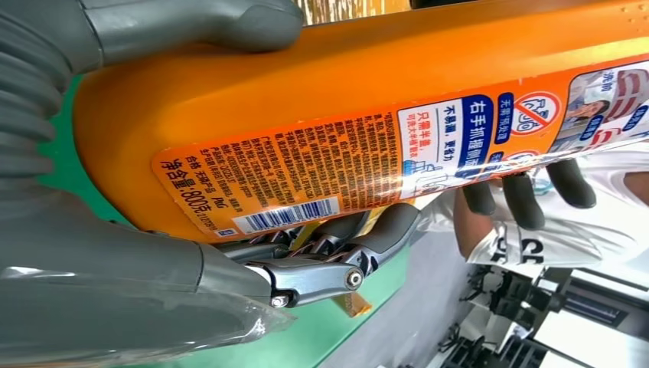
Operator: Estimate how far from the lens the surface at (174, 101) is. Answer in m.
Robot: Its depth is about 0.100 meters.
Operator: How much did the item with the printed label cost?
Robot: I can't tell its price from the photo.
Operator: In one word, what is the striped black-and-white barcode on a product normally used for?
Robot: Scanning
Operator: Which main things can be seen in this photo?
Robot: An orange container with a printed label, grey robotic fingers, a green surface, and a person in a white shirt are in view.
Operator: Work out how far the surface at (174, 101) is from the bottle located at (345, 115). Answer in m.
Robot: Straight line: 0.052 meters.
